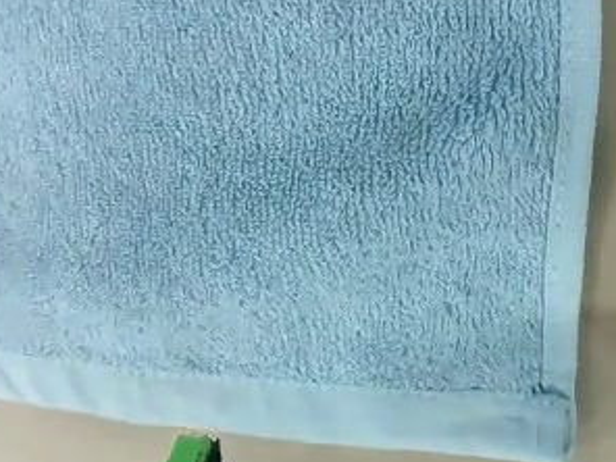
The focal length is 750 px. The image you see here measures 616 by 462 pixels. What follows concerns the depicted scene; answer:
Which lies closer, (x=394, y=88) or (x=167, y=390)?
(x=394, y=88)

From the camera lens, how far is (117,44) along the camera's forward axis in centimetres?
16.4

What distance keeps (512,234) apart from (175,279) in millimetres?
80

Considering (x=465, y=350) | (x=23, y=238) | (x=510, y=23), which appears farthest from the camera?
(x=23, y=238)

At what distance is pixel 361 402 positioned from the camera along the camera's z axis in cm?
17.8

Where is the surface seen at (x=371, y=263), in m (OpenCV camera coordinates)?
(0.014, 0.007, 0.164)

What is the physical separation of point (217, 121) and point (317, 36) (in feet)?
0.097

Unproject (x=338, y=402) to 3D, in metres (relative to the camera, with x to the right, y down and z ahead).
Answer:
(0.007, 0.041, 0.180)

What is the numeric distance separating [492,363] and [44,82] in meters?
0.124

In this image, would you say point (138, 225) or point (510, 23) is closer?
point (510, 23)

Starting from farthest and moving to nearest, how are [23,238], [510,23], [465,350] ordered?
[23,238], [465,350], [510,23]

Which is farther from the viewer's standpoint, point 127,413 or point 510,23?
point 127,413

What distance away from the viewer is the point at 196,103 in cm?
16.3

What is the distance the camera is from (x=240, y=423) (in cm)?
19.2

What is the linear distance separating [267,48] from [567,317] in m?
0.085

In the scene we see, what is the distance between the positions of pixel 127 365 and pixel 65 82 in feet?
0.245

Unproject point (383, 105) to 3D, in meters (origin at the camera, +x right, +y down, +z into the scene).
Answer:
(0.015, -0.026, 0.151)

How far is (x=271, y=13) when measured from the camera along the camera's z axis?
0.495 feet

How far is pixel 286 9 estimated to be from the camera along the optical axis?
0.491 ft

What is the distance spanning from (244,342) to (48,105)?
7.5 cm

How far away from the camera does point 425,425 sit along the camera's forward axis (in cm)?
17.5

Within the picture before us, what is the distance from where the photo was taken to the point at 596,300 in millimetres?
151

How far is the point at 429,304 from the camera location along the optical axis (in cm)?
16.3
